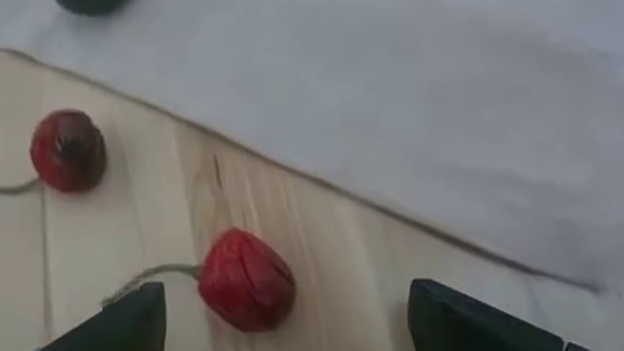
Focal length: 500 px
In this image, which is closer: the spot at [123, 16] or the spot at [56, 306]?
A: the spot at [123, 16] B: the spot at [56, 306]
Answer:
B: the spot at [56, 306]
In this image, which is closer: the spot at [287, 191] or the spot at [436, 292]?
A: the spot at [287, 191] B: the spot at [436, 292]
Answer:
B: the spot at [436, 292]
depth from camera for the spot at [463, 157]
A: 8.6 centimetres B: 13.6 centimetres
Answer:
B: 13.6 centimetres
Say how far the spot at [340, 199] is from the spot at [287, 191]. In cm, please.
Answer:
1.4 centimetres
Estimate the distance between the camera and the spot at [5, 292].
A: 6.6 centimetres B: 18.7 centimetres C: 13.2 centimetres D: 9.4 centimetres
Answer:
C: 13.2 centimetres
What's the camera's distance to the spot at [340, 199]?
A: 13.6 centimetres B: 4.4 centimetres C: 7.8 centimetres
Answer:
A: 13.6 centimetres
